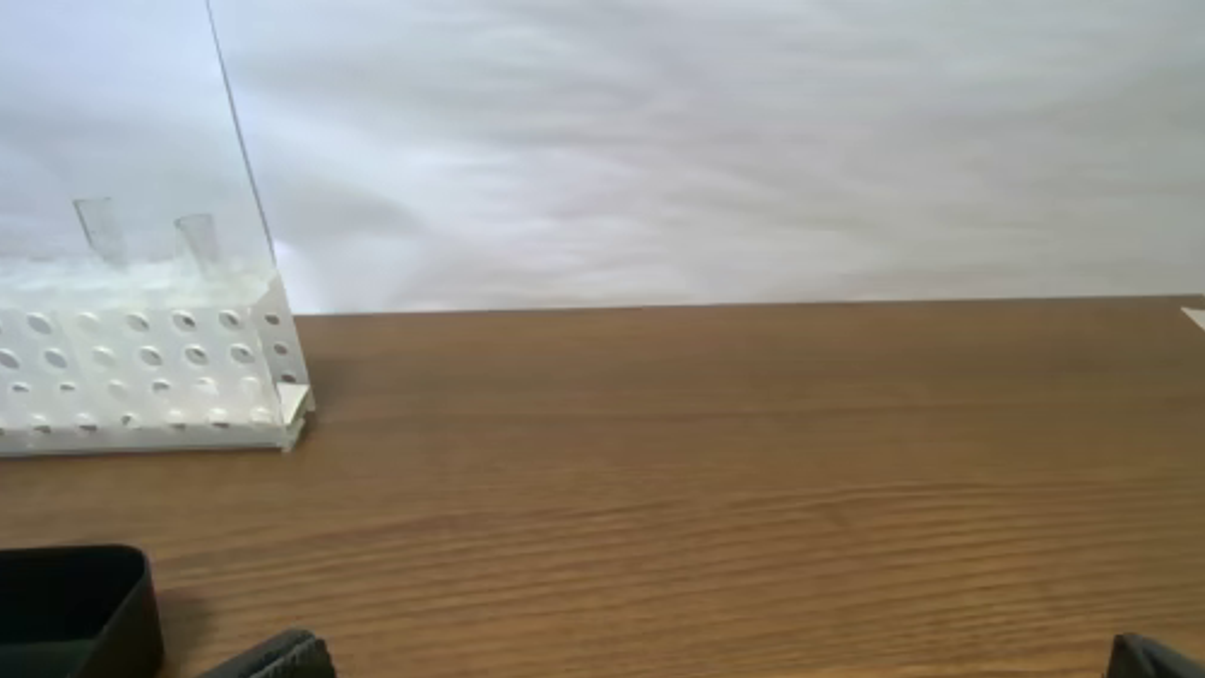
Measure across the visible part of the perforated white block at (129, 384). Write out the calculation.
True span ≈ 9.5 cm
Opposite edges: (129, 270), (129, 448)
Span in the image = 448 − 270 = 178 px
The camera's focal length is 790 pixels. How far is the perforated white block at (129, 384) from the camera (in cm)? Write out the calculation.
Distance = focal length × true span ÷ span in the image = 790 × 9.5 ÷ 178 = 42.2 cm
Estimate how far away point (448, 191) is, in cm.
55.7
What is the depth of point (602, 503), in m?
0.409
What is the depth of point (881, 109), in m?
0.572
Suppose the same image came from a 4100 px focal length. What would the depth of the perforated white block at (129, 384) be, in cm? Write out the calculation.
Distance = focal length × true span ÷ span in the image = 4100 × 9.5 ÷ 178 = 218.8 cm
